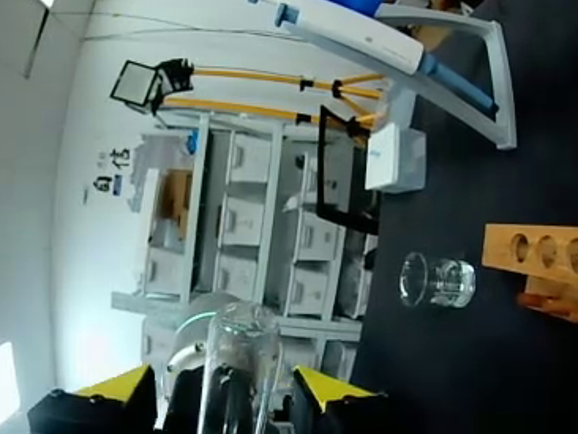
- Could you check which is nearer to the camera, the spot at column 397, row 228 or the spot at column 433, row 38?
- The spot at column 397, row 228
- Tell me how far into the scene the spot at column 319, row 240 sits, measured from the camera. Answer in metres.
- 1.85 metres
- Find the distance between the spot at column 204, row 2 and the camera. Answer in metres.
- 2.30 metres
